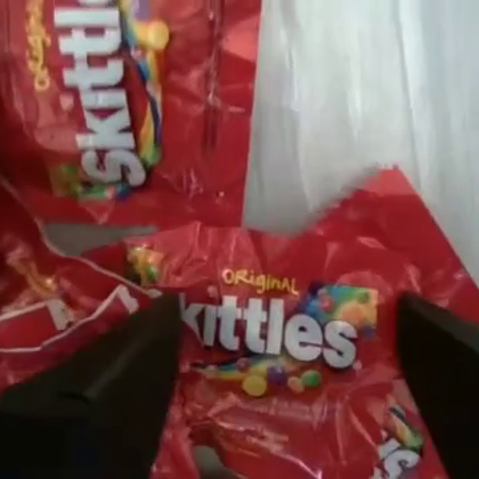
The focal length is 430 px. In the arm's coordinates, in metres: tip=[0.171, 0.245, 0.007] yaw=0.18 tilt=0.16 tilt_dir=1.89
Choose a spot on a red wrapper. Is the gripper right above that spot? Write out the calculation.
Red wrapper: at (119, 79)
Spot straight below the gripper: (297, 313)
Offset right in the picture ≈ -0.042 m
Offset up in the picture ≈ 0.056 m
Picture right, in the arm's axes = (cos(yaw), sin(yaw)) = (cos(0.18), sin(0.18)) = (0.984, 0.179)
Picture up, in the arm's axes = (-sin(yaw), cos(yaw)) = (-0.179, 0.984)
Move = offset right × picture right + offset up × picture up = -0.042 × (0.984, 0.179) + 0.056 × (-0.179, 0.984) = (-0.051, 0.048) m
New position = tip + move = (0.171, 0.245) + (-0.051, 0.048) = (0.120, 0.293) m
Distance to move = √((-0.051)² + 0.048²) = 0.070 m
Lined up (within 0.02 m)? 0.070 ≥ 0.02, so no
